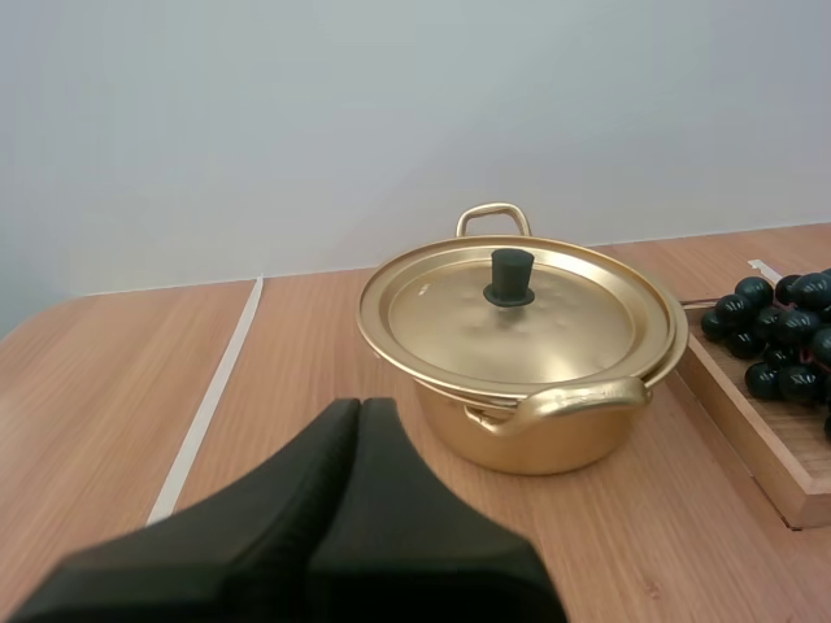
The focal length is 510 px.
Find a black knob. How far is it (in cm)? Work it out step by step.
Pixel: (512, 265)
Edge pixels: (508, 248), (508, 306)
Apparent size = 306 - 248 = 58 px
Real size ≈ 3.2 cm
Depth = focal length * real size / apparent size = 510 * 3.2 / 58 = 28.1 cm
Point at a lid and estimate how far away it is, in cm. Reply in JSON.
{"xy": [488, 317], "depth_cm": 26.7}
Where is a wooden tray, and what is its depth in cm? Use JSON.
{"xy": [777, 438], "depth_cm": 25.1}
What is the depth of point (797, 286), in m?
0.285
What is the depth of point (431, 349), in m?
0.252
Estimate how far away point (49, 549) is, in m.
0.256
